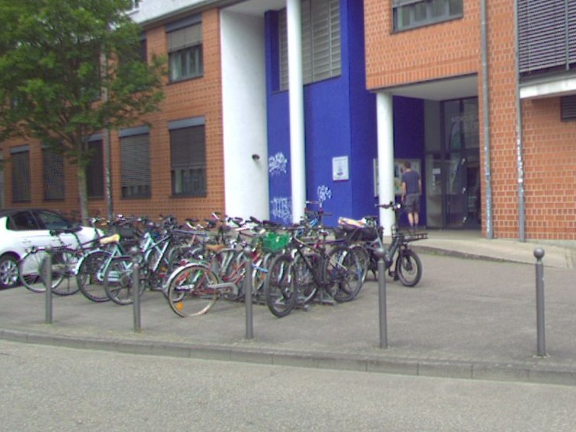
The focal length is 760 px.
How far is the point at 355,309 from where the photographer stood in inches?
366

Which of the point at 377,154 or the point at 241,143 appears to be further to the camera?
the point at 241,143

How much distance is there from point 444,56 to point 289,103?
6549 millimetres

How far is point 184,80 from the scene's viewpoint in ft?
85.8

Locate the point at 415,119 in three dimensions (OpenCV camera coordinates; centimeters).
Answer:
(358, -265, 2125)

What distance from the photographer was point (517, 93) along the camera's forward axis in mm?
15274

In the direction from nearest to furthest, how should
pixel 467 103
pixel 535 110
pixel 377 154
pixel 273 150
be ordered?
pixel 535 110
pixel 377 154
pixel 467 103
pixel 273 150

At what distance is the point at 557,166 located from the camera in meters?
14.7

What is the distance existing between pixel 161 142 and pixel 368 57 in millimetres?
10603

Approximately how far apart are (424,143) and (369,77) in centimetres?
337

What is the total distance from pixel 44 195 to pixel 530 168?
84.5 feet

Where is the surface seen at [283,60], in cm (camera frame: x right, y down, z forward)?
(-9, -484, 2464)

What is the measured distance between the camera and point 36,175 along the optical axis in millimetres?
36078

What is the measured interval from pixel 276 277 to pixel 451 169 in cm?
1269

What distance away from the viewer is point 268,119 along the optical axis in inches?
969

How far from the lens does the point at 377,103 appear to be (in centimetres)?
2067

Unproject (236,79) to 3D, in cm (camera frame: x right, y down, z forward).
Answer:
(-158, -424, 2496)

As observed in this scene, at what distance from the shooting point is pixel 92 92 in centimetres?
2243

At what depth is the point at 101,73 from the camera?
2552 cm

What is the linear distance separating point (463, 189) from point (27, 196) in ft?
74.1

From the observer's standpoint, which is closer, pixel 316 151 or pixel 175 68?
pixel 316 151

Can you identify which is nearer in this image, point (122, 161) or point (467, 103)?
point (467, 103)

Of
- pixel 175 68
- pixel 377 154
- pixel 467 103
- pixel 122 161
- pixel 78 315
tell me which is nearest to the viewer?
pixel 78 315
